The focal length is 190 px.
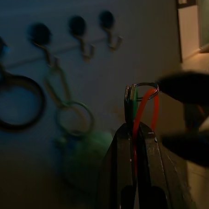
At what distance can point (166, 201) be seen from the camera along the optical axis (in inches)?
2.39

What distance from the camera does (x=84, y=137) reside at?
0.206m

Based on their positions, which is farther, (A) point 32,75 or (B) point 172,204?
(A) point 32,75

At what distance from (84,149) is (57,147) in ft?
0.107

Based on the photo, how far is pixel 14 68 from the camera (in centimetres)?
17.1

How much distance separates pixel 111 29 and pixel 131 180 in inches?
8.10

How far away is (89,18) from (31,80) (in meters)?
0.098

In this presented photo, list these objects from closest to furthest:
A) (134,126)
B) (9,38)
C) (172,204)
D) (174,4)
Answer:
(172,204), (134,126), (9,38), (174,4)

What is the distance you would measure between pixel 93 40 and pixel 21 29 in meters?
0.080

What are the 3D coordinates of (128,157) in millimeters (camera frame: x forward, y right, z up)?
(80, 11, -23)

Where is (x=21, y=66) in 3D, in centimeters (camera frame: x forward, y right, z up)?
(17.5, -7.6, 3.5)

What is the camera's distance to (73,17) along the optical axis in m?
0.202

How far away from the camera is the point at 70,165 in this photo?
201 millimetres

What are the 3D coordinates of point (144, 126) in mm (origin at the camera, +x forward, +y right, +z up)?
(94, 21, -11)

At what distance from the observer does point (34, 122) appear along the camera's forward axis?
18.9 cm

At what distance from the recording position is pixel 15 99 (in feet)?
0.573

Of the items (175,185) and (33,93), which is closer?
(175,185)

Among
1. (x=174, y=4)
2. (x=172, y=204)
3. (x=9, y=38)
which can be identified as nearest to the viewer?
(x=172, y=204)

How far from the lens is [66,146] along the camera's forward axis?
0.689ft

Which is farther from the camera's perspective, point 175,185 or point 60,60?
point 60,60

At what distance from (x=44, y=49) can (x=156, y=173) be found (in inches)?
6.43

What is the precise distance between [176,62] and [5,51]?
27.9cm

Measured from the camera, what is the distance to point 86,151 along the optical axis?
0.648 feet
